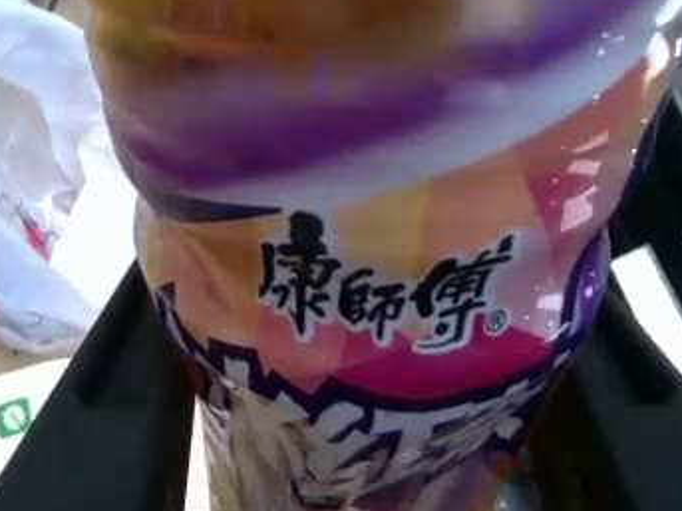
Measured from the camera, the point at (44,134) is 590 mm away.
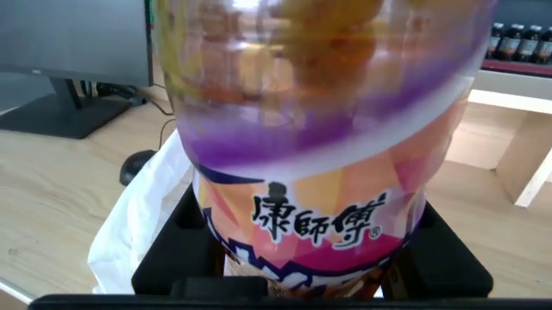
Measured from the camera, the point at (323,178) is 58 mm away.
